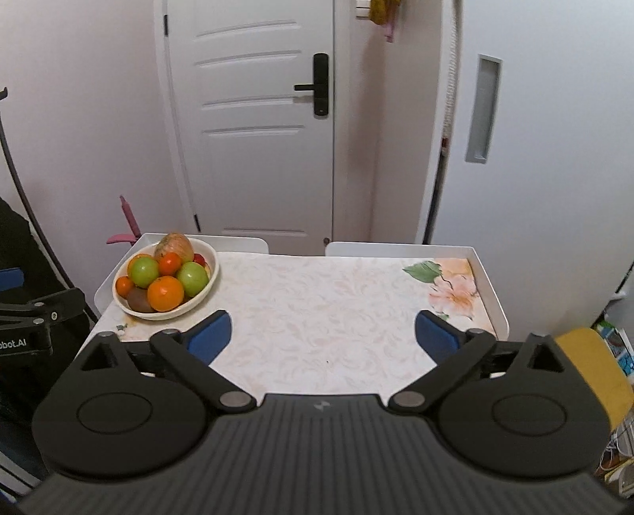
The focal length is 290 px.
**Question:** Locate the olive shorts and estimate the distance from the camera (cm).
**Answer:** I don't see any olive shorts in this image.

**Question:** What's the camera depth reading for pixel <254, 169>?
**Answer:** 136.1 cm

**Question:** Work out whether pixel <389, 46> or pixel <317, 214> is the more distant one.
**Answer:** Pixel <317, 214>

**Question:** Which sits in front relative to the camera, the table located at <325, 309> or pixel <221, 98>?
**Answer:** The table located at <325, 309>

